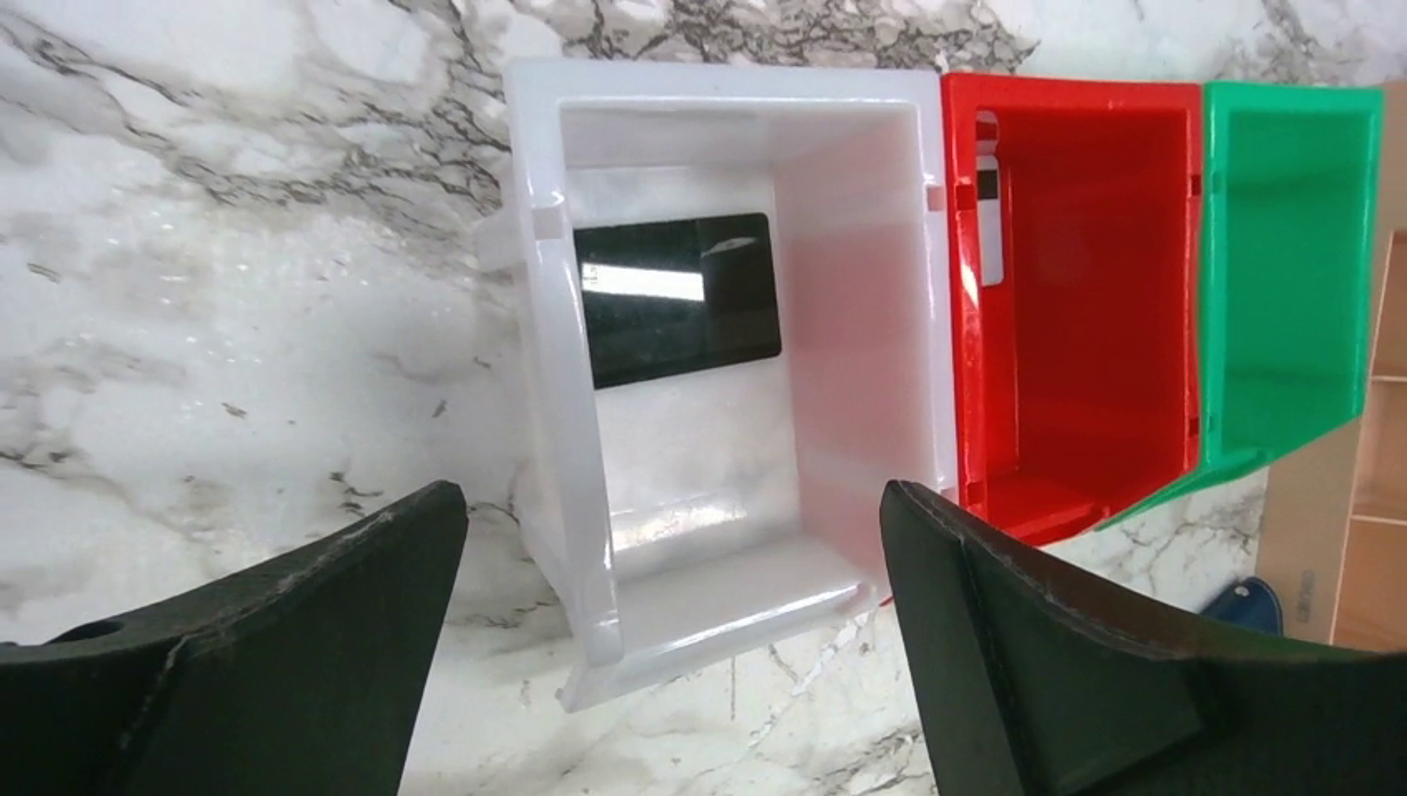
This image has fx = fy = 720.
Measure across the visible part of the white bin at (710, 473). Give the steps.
Real size ~ 16.9 cm
Edges: (705, 67), (731, 653)
Size in the image = sqrt((731 - 705)**2 + (653 - 67)**2) = 587 px
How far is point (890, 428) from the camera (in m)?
0.231
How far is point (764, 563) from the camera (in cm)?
26.9
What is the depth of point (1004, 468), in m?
0.338
